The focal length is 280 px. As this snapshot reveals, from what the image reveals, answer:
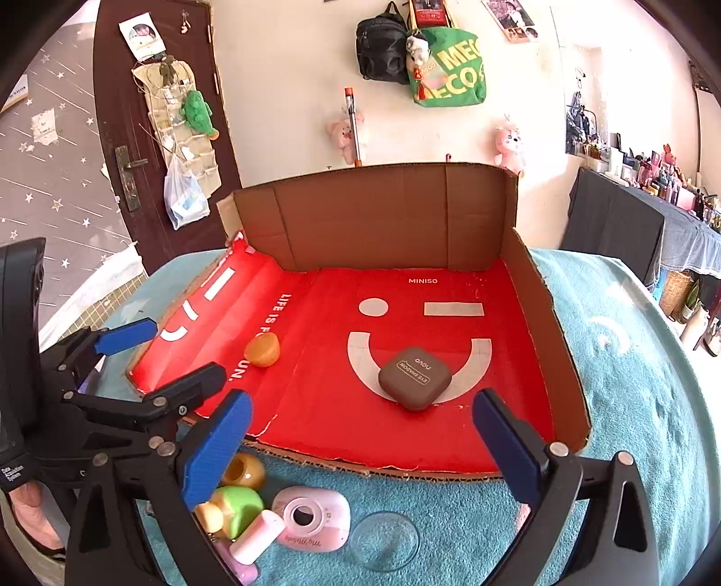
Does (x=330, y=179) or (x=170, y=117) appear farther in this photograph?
(x=170, y=117)

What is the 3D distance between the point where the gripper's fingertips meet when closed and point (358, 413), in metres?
0.09

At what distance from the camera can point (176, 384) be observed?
11.0cm

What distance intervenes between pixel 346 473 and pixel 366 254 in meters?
0.26

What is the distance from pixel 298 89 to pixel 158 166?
731 millimetres

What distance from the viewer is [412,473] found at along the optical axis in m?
0.13

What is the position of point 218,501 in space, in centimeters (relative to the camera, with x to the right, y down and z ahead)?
(-8.6, 11.3, 12.1)

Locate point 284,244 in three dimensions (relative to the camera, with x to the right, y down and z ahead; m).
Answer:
(-0.106, -0.095, 0.364)

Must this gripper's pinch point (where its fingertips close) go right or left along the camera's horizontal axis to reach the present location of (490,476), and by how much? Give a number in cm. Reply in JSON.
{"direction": "right", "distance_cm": 6.9}

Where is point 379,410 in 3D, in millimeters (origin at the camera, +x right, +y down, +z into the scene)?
(14, 76, 205)

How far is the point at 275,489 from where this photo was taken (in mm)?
163

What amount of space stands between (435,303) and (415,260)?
71 mm

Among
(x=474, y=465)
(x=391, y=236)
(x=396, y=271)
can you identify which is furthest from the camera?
(x=396, y=271)

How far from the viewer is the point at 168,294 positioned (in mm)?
422

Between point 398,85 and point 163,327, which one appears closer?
point 163,327

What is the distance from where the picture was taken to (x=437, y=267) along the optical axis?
0.34 m

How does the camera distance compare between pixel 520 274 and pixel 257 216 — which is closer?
pixel 520 274

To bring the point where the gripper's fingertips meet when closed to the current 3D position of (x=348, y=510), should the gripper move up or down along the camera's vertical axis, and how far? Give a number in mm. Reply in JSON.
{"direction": "down", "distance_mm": 85}

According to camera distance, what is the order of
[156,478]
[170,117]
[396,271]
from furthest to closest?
1. [170,117]
2. [396,271]
3. [156,478]

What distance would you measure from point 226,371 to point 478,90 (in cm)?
125.9

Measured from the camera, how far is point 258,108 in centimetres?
104.7

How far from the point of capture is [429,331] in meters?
0.27

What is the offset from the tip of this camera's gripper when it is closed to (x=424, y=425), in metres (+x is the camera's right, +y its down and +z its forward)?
(0.045, 0.047, 0.060)

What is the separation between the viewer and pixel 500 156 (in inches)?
39.11

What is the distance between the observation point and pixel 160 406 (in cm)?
9.4

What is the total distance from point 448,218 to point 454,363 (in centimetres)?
16.7

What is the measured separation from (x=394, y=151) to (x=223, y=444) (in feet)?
4.39
